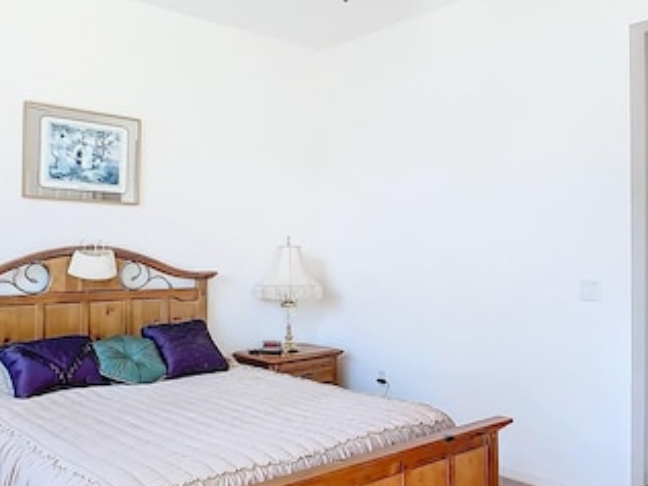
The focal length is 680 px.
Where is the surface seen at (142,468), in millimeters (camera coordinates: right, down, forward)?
(-556, 690, 2036)

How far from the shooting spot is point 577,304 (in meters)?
3.71

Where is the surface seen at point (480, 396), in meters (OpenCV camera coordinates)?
(0.95, 0.94, 4.16)

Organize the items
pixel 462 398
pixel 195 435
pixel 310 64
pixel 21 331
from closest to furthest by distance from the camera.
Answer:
pixel 195 435, pixel 21 331, pixel 462 398, pixel 310 64

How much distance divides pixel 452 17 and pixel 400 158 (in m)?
0.95

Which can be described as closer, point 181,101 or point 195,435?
point 195,435

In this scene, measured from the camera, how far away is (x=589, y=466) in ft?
12.0

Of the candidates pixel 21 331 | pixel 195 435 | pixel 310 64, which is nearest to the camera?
pixel 195 435

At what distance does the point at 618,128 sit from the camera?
3.55 metres

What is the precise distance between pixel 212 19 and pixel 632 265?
2.99 m

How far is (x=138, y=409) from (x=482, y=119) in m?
2.63

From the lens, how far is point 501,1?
13.3ft

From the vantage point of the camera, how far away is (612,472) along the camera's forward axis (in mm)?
3548

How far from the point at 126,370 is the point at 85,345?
249 millimetres

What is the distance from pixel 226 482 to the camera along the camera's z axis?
204 centimetres

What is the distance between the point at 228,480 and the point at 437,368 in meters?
2.57

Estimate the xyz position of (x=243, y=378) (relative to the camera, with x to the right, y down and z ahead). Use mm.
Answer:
(-437, 727, 3600)

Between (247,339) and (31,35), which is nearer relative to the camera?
(31,35)

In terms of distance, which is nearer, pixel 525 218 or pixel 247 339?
pixel 525 218

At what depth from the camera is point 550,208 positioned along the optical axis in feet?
12.6

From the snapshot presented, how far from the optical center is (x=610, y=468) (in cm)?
356

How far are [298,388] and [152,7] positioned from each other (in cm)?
256

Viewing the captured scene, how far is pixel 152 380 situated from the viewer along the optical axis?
11.6 ft
